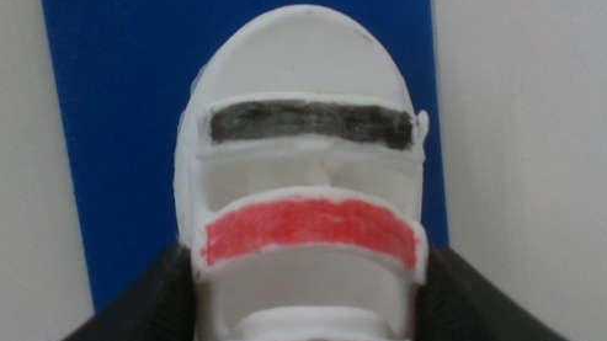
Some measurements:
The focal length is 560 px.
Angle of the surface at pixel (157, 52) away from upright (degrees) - 87 degrees
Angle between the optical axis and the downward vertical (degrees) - 14 degrees
